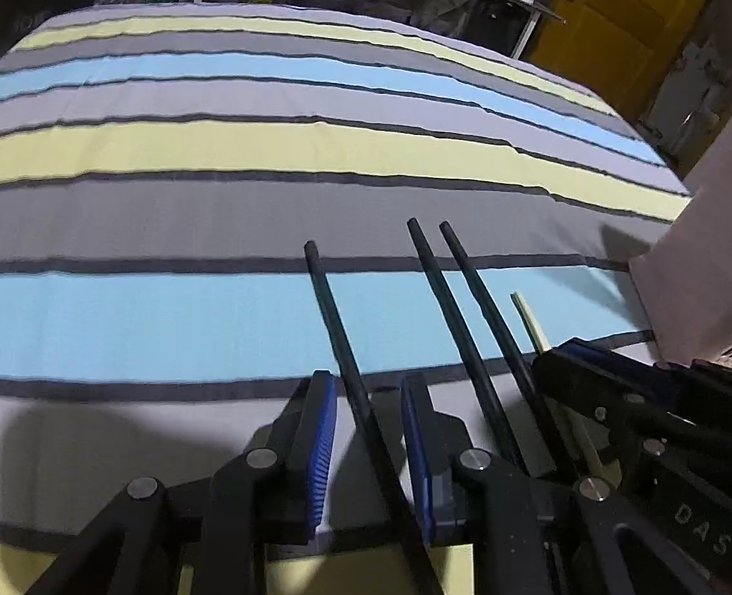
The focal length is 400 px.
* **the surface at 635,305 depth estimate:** 200 millimetres.
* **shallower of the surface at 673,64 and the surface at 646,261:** The surface at 646,261.
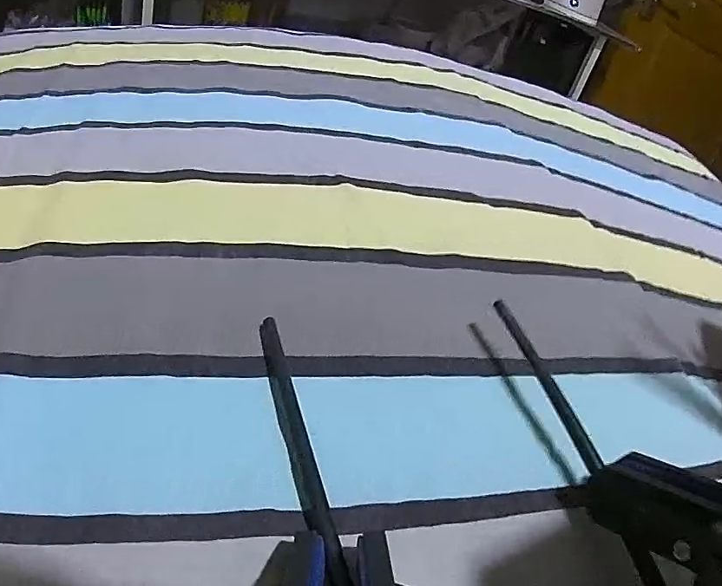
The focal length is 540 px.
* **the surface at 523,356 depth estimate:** 187 millimetres.
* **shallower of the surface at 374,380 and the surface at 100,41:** The surface at 374,380.
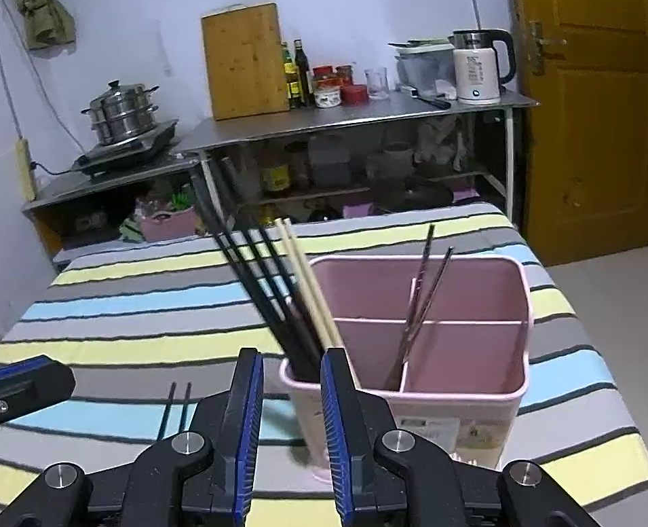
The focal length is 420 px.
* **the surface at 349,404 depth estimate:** 95 millimetres.
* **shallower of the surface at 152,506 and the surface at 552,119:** The surface at 152,506.
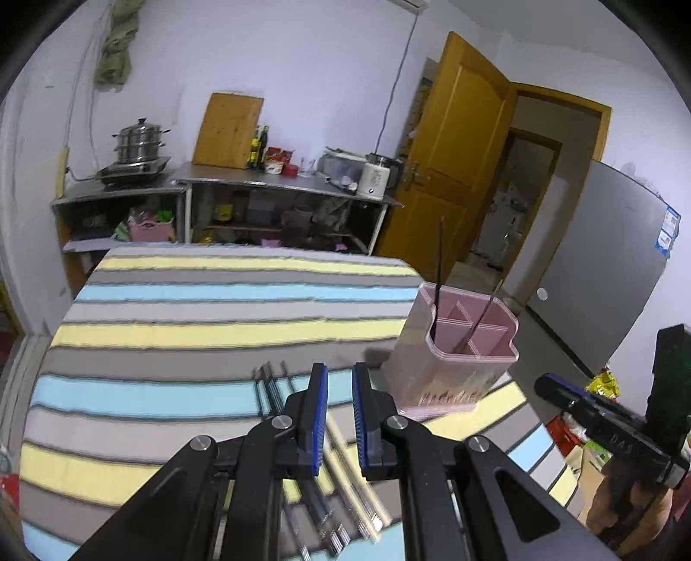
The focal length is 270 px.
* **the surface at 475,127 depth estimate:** 1318 millimetres.
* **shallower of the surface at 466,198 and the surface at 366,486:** The surface at 366,486.
